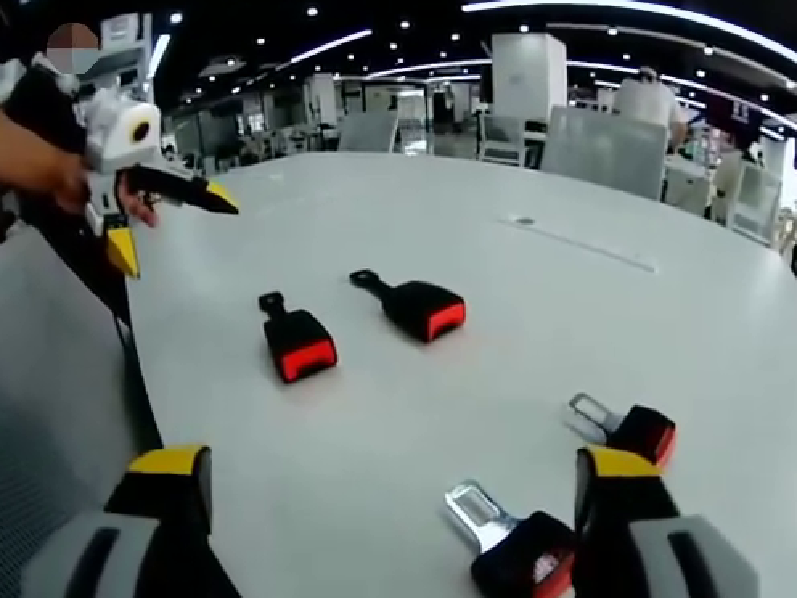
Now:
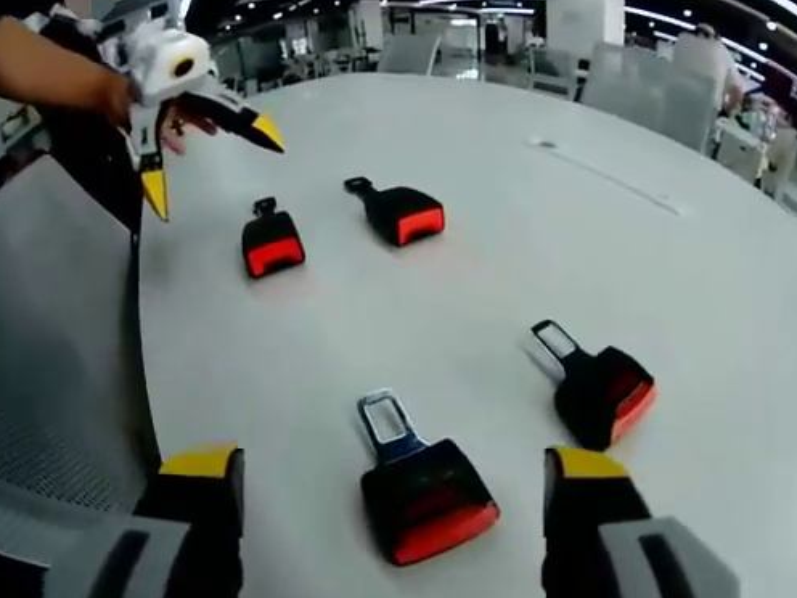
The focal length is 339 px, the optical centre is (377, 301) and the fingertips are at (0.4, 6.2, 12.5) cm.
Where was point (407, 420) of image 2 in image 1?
[495, 502]
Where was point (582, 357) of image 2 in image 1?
[615, 419]
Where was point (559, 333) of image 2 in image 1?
[591, 403]
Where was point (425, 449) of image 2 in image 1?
[521, 523]
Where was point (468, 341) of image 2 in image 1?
[517, 424]
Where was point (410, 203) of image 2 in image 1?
[432, 299]
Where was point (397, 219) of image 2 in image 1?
[426, 317]
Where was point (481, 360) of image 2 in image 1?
[533, 439]
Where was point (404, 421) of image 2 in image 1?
[493, 504]
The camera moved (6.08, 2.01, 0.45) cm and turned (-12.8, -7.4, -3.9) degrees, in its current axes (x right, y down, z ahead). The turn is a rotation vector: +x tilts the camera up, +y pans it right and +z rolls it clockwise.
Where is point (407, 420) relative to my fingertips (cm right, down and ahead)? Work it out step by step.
Same point in image 1: (495, 502)
Lens distortion: too large to triangulate
Estimated depth ≈ 16.3 cm
Right of the camera ≈ 1.5 cm
Down from the camera ≈ 6.0 cm
Offset = (right, down, depth) - fingertips = (1.5, 6.0, 16.3) - (0.4, 6.2, 12.5) = (1.1, -0.2, 3.8) cm
Would closing now pinch that exact spot? no
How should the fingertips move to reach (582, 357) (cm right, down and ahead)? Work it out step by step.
Same point in image 1: (615, 419)
Lens distortion: too large to triangulate
Estimated depth ≈ 16.0 cm
Right of the camera ≈ 11.2 cm
Down from the camera ≈ 3.1 cm
Offset = (right, down, depth) - fingertips = (11.2, 3.1, 16.0) - (0.4, 6.2, 12.5) = (10.8, -3.1, 3.5) cm
Would closing now pinch that exact spot? no
